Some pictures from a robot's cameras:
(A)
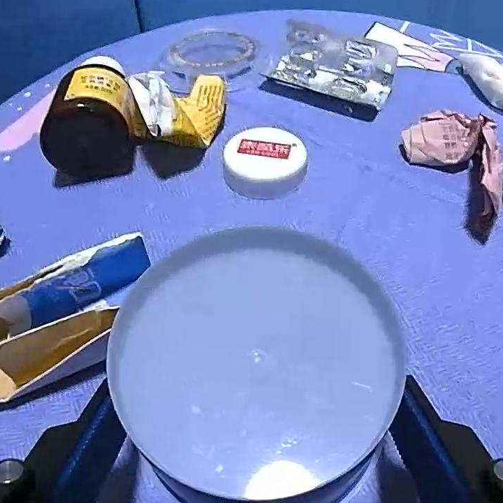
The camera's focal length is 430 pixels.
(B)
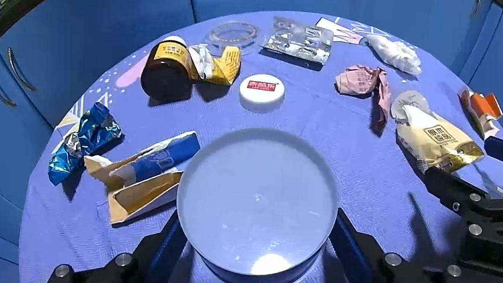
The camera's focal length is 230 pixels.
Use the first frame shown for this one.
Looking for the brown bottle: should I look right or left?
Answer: Left
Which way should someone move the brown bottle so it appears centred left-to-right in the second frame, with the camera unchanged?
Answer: Right
